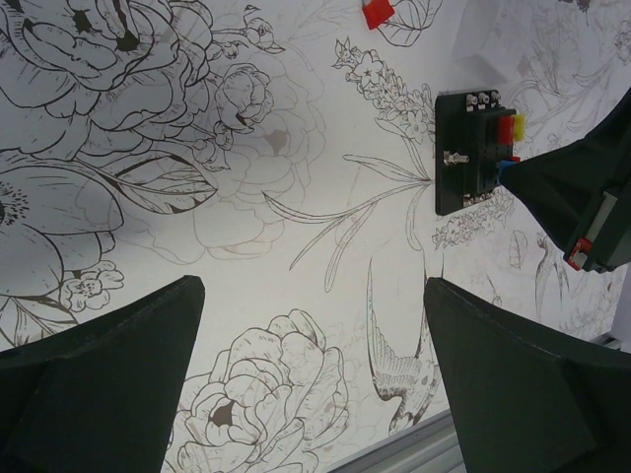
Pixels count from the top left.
Need to know the nearer one: the fuse box at [471, 148] or the point at [234, 235].
A: the point at [234, 235]
B: the fuse box at [471, 148]
=> A: the point at [234, 235]
farther from camera: the point at [232, 300] than the point at [33, 106]?
A: Yes
B: No
=> A: Yes
If you stretched a string from the point at [232, 300] straight to the fuse box at [471, 148], how long would it be?
A: 331 mm
B: 568 mm
C: 192 mm
D: 977 mm
=> C: 192 mm
Please report the distance between the lens and the point at [515, 179].
A: 130 mm
B: 264 mm
C: 539 mm
D: 1098 mm
=> B: 264 mm
Is the distance from the camera to the point at [598, 54] smaller than the distance from the camera to the point at [230, 147]?
A: Yes
B: No
=> B: No
Now find how far the point at [230, 147] is from the point at [234, 235].
A: 44 mm
B: 81 mm
=> A: 44 mm
Depth of the point at [511, 321] from the viewer?
A: 49 mm
B: 95 mm
C: 183 mm
D: 26 mm
=> B: 95 mm
Find the distance between the point at [598, 54] and the point at [515, 179].
A: 243 mm
B: 369 mm
C: 106 mm
D: 161 mm
=> A: 243 mm
